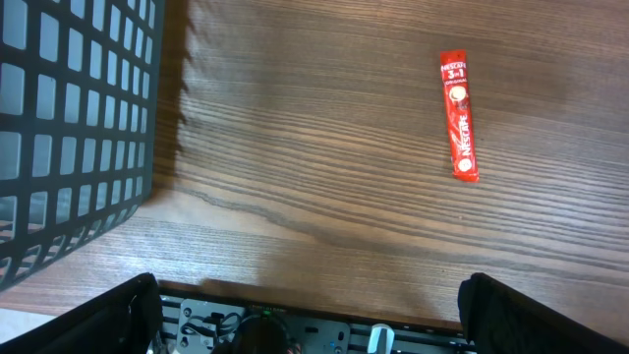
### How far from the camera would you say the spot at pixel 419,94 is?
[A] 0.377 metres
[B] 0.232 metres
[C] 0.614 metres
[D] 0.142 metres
A

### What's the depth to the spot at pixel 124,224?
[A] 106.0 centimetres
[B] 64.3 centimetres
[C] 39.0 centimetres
C

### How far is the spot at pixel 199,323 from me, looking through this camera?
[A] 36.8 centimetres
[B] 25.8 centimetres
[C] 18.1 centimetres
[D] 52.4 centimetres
A

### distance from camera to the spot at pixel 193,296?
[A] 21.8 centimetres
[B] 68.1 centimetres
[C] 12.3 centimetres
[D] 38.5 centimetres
D

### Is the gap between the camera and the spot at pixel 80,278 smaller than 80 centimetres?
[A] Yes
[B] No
A

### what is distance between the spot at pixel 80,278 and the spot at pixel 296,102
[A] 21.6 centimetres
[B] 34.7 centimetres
B

